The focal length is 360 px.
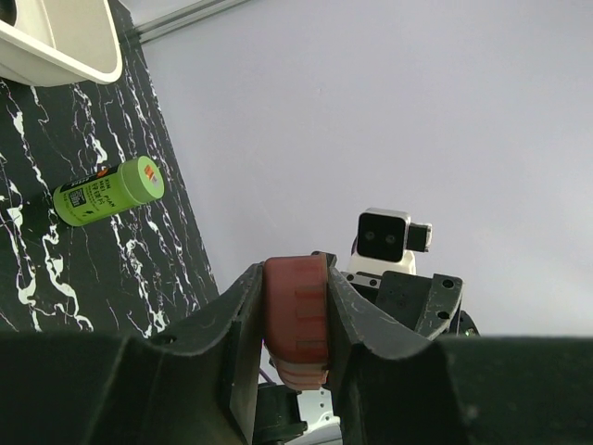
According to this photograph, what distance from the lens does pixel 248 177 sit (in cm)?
81.0

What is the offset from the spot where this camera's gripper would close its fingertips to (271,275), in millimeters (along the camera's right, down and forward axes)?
(-7, -2, -25)

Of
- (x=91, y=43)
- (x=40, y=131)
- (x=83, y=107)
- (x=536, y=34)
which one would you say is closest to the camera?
(x=40, y=131)

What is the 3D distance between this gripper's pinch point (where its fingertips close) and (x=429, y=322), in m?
0.126

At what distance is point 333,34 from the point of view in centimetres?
78.4

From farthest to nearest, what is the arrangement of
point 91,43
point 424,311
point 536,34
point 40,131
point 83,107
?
point 536,34 > point 83,107 > point 91,43 > point 40,131 > point 424,311

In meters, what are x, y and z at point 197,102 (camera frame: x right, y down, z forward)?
(-0.227, -0.280, 0.816)

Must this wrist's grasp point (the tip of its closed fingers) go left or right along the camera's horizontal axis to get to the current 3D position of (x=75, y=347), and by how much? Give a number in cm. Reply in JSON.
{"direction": "left", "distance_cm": 1.9}

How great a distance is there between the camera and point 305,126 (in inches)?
31.39

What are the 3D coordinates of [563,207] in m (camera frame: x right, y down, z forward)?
(0.554, -0.039, 0.745)

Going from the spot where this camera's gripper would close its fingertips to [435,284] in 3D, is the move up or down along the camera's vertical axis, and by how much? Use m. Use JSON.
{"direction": "down", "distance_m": 0.023}

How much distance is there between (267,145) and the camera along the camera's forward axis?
806 mm

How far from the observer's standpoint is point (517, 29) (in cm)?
74.4

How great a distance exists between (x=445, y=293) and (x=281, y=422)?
332 mm

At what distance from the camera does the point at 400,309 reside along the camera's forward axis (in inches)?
10.44

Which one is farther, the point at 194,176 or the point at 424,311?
the point at 194,176

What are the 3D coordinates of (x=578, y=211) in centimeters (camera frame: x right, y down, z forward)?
(58.3, -2.9, 74.2)

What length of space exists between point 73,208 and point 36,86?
6.35 inches

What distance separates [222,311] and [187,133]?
79.6 cm

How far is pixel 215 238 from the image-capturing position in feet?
2.691

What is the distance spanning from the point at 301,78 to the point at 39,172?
0.569 metres

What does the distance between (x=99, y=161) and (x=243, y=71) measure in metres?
0.432

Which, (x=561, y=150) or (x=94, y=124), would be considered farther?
(x=561, y=150)

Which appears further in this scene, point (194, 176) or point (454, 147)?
point (194, 176)

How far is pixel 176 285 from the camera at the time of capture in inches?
23.43

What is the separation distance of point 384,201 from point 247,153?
12.58 inches

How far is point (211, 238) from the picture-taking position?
81.3cm
